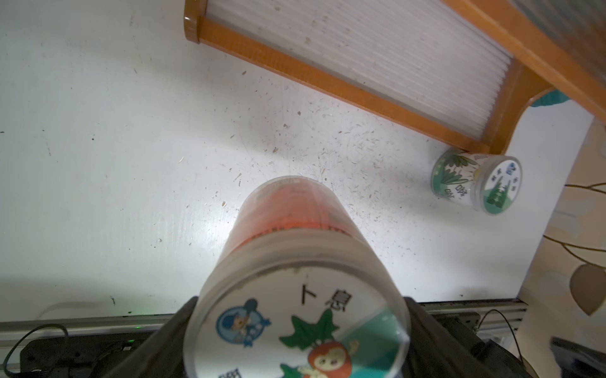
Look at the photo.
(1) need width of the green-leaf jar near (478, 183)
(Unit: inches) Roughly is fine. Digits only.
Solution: 3
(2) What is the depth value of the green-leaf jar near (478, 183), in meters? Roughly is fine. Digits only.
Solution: 0.30
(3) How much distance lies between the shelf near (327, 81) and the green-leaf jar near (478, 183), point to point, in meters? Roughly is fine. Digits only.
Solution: 0.25
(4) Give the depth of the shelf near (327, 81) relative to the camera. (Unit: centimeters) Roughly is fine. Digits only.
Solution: 27
